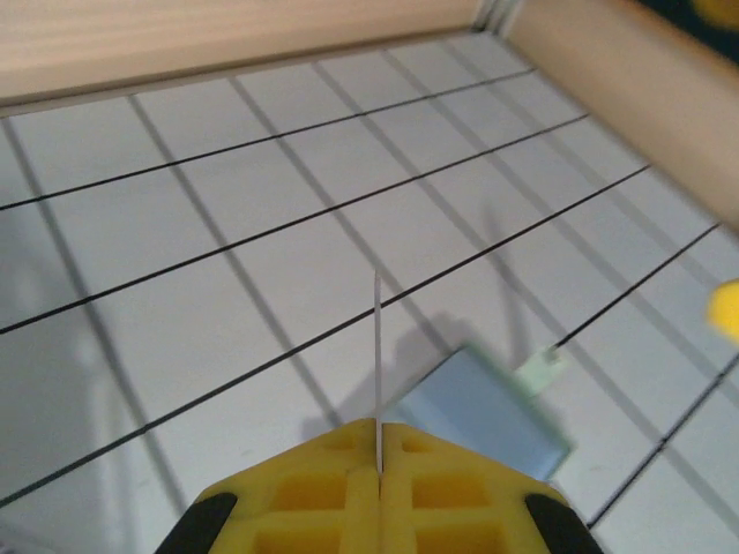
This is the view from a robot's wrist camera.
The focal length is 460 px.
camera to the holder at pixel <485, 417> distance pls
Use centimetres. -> Close to 30.7 centimetres.
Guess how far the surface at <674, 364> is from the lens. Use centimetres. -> Approximately 38.5 centimetres.
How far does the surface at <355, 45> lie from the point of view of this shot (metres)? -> That's 0.579 metres.
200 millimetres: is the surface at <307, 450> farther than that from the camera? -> no
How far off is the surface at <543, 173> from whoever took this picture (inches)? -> Around 19.5 inches.
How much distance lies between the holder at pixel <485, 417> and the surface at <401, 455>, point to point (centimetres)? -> About 25.1 centimetres, straight-line.
